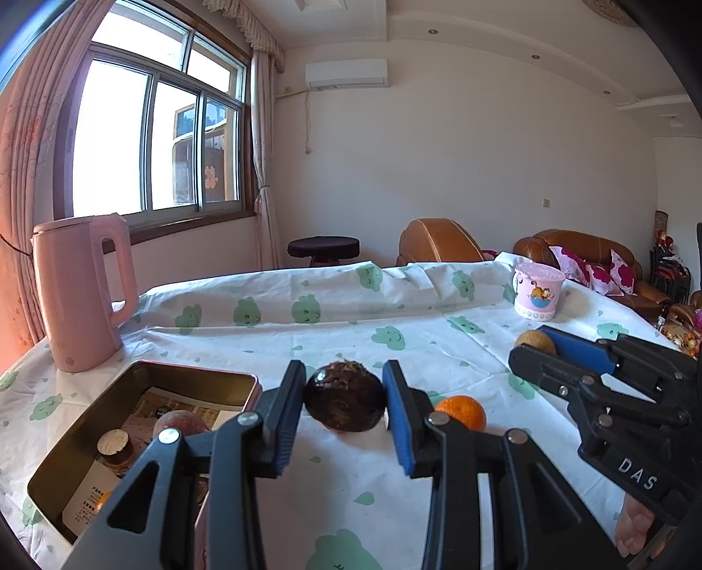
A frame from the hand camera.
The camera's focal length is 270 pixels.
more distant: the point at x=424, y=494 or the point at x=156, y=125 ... point at x=156, y=125
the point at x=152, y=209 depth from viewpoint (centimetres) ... 112.4
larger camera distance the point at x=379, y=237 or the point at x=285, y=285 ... point at x=379, y=237
